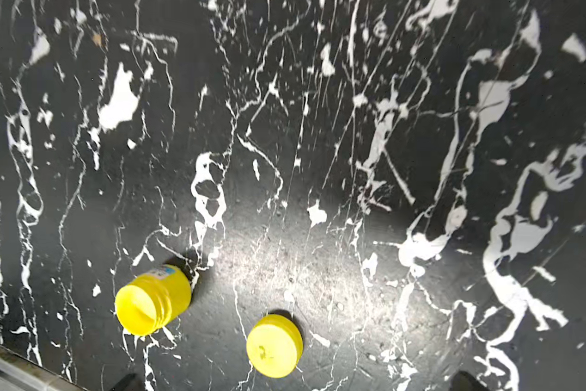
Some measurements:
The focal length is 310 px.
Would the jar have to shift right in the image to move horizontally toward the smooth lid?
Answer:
yes
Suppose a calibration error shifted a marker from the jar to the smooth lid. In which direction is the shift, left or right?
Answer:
right
